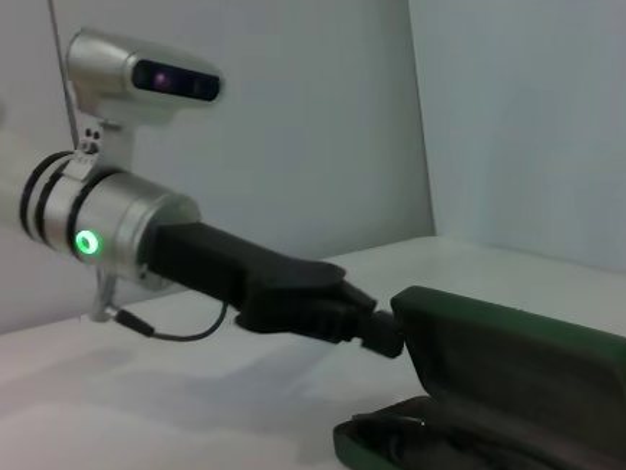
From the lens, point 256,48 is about 0.947 meters away.
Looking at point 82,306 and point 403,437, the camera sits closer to point 403,437.
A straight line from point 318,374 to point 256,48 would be 0.425 meters long.
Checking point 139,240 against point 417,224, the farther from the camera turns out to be point 417,224.
